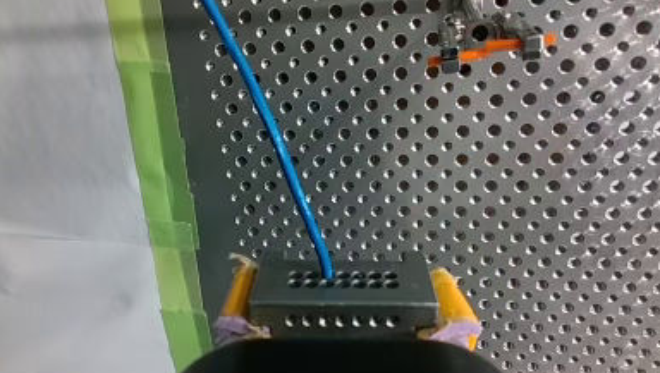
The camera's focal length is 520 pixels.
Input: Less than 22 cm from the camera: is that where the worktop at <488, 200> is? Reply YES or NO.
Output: NO
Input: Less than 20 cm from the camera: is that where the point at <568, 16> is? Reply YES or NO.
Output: NO
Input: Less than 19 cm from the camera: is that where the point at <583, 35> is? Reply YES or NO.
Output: NO
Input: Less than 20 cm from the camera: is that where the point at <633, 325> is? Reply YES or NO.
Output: NO
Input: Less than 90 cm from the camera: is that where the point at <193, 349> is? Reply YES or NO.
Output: YES
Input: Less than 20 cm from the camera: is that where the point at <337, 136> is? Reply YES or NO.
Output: NO
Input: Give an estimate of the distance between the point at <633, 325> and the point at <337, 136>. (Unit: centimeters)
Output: 26.2 cm
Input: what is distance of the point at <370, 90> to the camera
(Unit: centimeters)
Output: 34.7 cm
